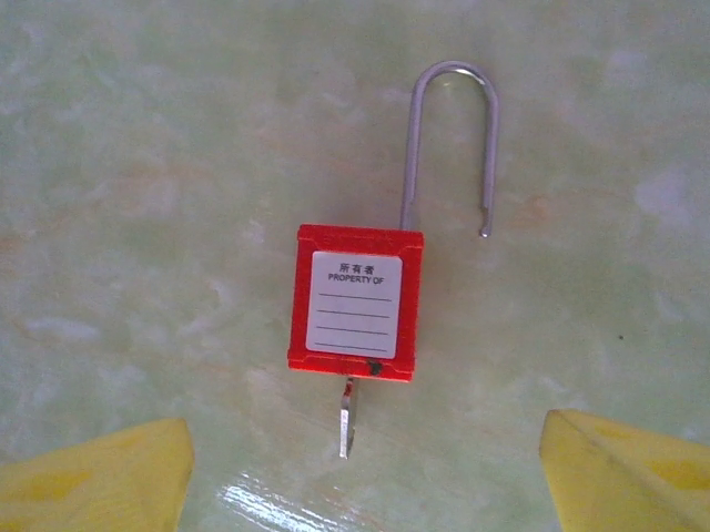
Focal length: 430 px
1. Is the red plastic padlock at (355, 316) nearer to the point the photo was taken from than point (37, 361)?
yes
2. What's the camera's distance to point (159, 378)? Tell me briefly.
Depth: 0.159 m.
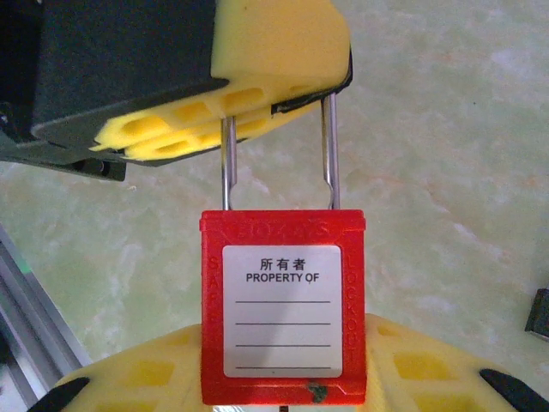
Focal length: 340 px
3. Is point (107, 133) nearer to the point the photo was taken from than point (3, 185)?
yes
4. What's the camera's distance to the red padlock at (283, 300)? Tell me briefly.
Depth: 0.076 m.
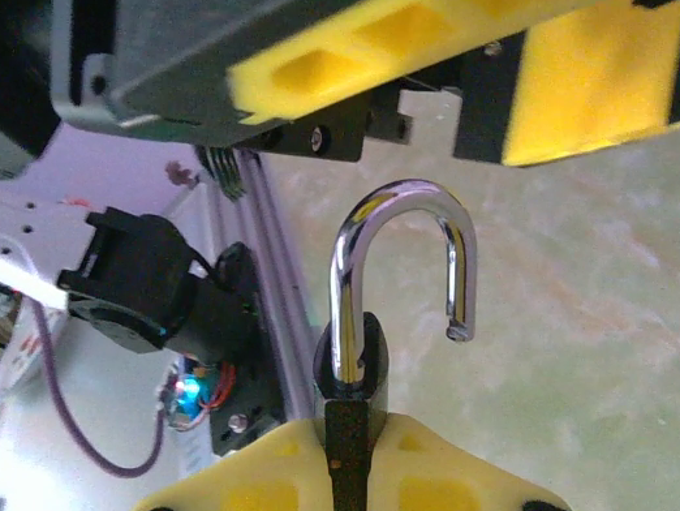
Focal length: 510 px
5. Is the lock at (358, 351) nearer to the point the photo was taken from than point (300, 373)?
yes
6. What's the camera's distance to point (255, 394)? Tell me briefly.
Depth: 0.380 m.
